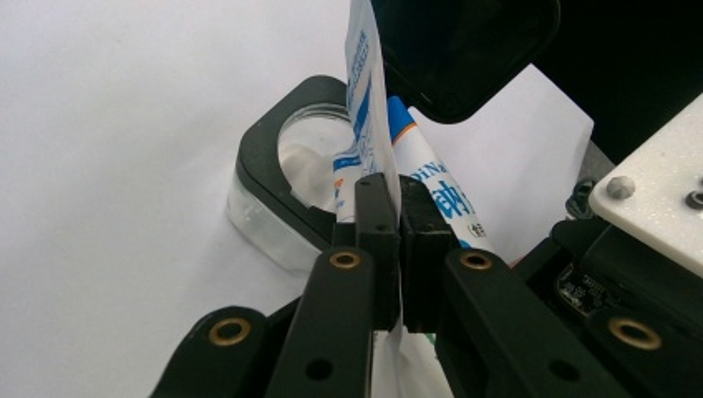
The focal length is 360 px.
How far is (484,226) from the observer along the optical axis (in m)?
0.293

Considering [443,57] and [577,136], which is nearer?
[443,57]

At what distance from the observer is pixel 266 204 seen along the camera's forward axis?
159 mm

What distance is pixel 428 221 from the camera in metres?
0.087

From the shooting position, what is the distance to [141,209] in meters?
0.201

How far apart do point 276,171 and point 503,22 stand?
112 mm

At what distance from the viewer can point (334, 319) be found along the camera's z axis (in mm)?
59

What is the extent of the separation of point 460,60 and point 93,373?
22.5cm

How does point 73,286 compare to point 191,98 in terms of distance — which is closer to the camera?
point 73,286

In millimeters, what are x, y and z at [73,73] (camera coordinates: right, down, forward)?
(-166, -75, 213)

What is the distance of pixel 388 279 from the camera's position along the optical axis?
0.083 metres

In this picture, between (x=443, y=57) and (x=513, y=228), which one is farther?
(x=513, y=228)

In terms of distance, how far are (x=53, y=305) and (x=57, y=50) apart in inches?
5.93

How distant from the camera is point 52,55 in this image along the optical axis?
212 millimetres

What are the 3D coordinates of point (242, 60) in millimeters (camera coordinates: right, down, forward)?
(-79, -101, 262)

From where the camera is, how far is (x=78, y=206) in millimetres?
190

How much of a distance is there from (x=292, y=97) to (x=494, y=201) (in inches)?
8.25

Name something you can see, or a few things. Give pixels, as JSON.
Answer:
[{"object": "clear round container", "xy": [290, 176]}]
